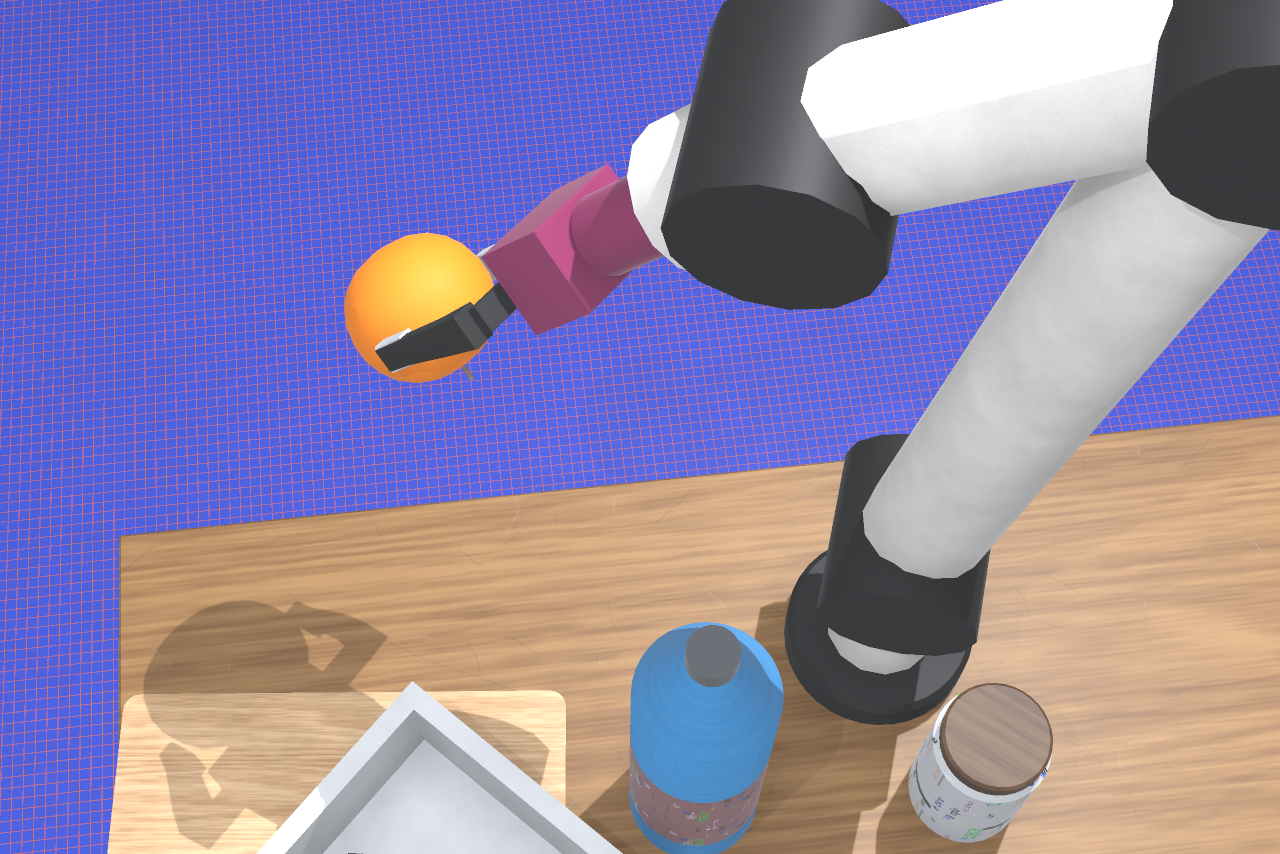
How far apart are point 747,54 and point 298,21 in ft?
5.51

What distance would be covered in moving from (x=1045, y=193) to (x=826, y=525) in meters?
1.03

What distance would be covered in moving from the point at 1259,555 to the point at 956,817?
328 mm

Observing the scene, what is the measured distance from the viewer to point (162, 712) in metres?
1.30

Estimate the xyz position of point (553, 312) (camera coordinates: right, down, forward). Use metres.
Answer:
(-0.043, -0.057, 0.921)

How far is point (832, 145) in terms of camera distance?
76.9cm

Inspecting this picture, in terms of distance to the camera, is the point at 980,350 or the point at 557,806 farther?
the point at 557,806

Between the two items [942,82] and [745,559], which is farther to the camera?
[745,559]

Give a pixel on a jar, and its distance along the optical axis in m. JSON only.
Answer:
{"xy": [980, 762], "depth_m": 1.156}

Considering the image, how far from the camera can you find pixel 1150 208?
0.74 meters

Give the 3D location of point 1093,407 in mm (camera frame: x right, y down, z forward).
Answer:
(216, -9, 890)

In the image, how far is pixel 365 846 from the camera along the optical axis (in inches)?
49.69

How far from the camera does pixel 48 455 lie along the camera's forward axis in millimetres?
2108

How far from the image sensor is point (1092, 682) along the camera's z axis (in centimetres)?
132.0

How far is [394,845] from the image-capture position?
126.3 cm

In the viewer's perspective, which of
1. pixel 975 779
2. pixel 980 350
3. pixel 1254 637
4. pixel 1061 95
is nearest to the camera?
pixel 1061 95

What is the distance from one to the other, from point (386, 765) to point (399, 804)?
3.6 cm

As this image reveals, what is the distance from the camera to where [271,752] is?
1.29m
